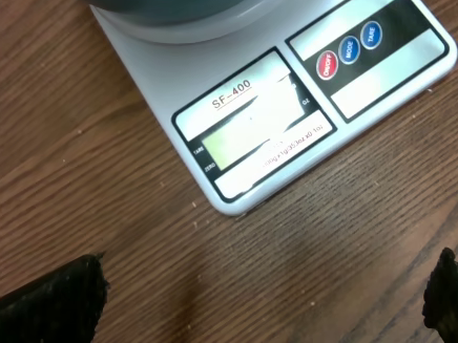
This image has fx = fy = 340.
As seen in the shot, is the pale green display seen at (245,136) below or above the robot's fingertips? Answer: above
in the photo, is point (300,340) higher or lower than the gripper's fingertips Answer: lower
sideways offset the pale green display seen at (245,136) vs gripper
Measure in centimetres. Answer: 1.3 cm to the left
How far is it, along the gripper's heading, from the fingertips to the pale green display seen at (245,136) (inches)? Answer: 3.6 in
